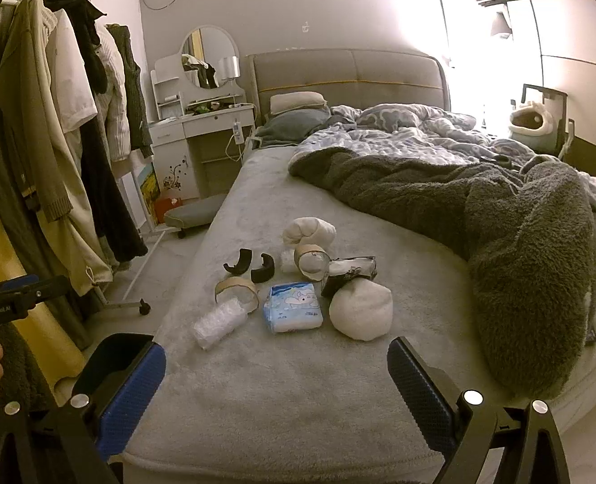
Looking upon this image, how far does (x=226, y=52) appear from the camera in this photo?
5.439 ft

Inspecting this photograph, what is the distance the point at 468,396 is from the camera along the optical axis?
0.063 metres

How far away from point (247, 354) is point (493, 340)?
0.253 meters

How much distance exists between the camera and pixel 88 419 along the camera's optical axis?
5.0 cm

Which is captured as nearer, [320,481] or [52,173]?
[320,481]

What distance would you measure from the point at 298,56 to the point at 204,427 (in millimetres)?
2080

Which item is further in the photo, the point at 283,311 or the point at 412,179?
the point at 412,179

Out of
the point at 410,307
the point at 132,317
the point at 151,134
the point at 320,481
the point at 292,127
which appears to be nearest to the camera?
the point at 320,481

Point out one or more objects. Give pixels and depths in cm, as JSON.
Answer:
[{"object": "bed", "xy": [276, 386], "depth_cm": 23.0}]

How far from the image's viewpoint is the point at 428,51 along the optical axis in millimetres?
1718

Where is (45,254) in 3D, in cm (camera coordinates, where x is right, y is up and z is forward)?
(-82.0, -2.4, 62.3)

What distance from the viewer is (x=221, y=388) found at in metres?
0.230

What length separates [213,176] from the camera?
1.975 m

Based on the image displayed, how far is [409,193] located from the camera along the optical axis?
456mm

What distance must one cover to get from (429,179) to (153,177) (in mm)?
1795

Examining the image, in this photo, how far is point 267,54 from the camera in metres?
1.644

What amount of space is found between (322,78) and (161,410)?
200.2 centimetres

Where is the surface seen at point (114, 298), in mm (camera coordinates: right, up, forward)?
(-802, -237, 999)
